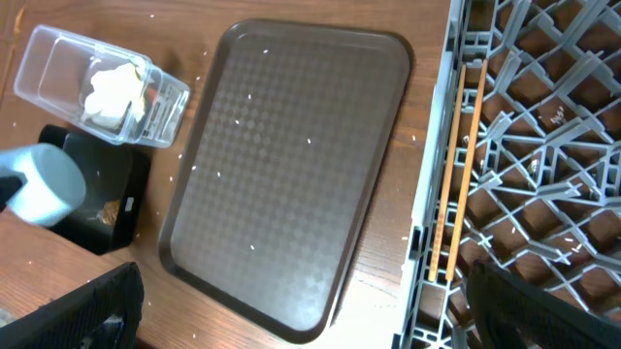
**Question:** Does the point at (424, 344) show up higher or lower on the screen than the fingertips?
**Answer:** lower

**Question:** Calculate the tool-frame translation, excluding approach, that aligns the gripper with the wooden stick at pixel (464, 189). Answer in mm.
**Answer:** 163 mm to the right, 81 mm down

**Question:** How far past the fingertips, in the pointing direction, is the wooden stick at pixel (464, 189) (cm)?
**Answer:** 22.2 cm

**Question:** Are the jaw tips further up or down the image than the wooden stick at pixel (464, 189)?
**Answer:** down

